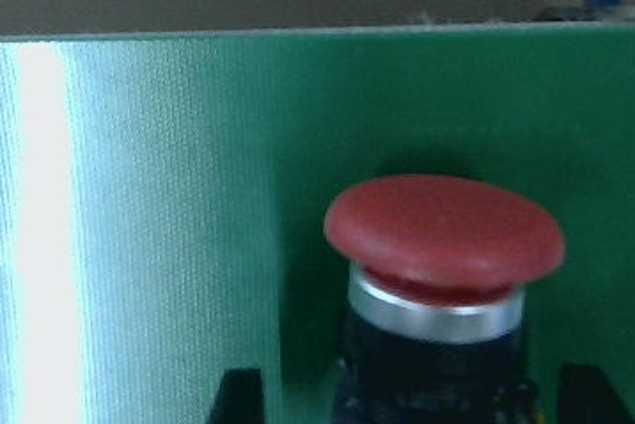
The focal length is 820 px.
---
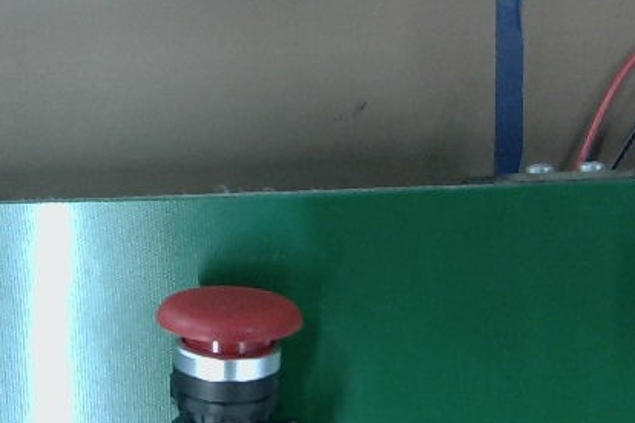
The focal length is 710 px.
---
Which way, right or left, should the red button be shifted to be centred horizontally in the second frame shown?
right
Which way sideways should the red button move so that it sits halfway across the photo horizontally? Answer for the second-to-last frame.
left
